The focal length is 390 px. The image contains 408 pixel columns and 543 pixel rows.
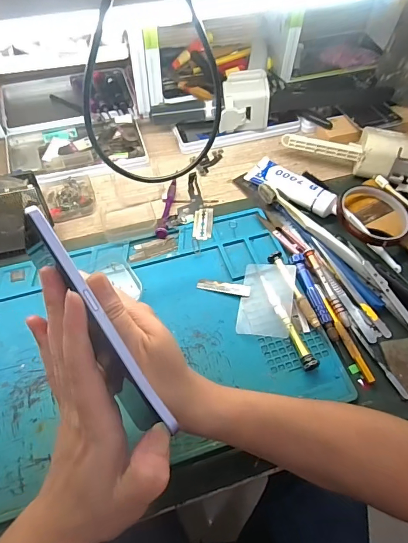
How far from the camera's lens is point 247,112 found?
0.519 meters

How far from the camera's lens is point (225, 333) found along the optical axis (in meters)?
0.392

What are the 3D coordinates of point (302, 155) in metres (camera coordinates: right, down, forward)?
(0.136, -0.157, 0.542)

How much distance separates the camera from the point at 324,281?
416 millimetres

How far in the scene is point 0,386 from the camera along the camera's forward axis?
0.354 m

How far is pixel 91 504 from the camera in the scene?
8.60 inches

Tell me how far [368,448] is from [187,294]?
0.223 metres

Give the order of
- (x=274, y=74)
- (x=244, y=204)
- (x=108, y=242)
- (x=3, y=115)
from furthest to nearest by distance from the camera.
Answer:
(x=274, y=74), (x=3, y=115), (x=244, y=204), (x=108, y=242)

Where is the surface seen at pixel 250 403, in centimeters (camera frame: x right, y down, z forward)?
(3.5, 9.7, 27.7)

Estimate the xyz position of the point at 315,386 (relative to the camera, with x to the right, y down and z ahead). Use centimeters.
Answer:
(10.6, 11.0, 36.0)

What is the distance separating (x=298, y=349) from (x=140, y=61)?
411mm

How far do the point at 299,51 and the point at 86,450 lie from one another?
2.245 feet

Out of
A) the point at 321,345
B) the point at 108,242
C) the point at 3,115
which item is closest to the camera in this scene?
the point at 321,345

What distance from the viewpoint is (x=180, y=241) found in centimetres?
45.0

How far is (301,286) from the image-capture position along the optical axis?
0.416 m

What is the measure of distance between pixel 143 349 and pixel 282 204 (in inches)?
11.30

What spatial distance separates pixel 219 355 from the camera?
378 millimetres

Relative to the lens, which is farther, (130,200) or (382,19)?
(382,19)

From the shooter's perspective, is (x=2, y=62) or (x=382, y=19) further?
(x=382, y=19)

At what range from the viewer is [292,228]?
46.9 centimetres

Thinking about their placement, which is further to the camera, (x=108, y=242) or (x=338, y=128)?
(x=338, y=128)

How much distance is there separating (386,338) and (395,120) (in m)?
0.327
